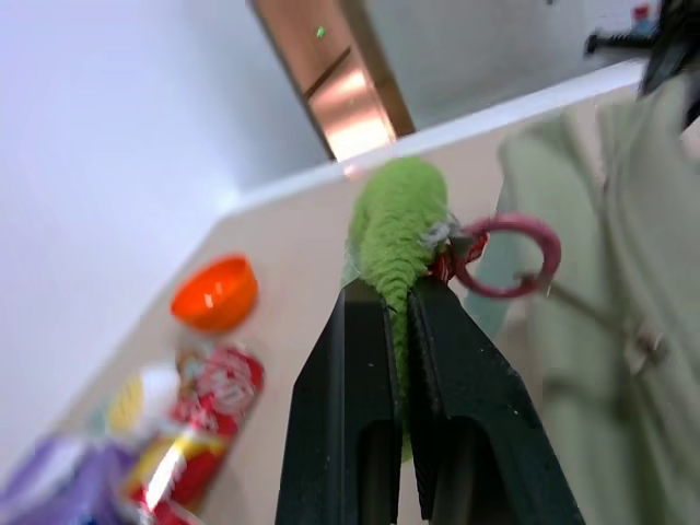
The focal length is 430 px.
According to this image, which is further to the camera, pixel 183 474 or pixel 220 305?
pixel 220 305

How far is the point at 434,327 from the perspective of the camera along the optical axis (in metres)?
0.07

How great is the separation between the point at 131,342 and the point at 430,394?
642 mm

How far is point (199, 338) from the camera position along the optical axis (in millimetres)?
519

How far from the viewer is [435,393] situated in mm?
61

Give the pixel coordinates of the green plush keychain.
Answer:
[400, 235]

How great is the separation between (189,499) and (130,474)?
0.156 feet

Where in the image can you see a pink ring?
(510, 257)

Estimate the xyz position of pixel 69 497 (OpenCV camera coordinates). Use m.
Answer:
(-0.199, 0.167, 0.300)

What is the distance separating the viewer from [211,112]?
900 mm

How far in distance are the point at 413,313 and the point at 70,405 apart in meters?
0.63

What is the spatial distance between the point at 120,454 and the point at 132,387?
62mm

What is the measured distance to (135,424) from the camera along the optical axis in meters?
0.35

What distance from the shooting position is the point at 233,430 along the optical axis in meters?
0.35

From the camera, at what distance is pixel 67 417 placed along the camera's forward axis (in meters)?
0.53

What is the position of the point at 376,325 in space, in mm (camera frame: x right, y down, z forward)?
(4, 10, 70)

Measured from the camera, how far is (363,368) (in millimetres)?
63

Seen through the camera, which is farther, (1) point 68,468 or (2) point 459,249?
(1) point 68,468

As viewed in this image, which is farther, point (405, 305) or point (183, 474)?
point (183, 474)
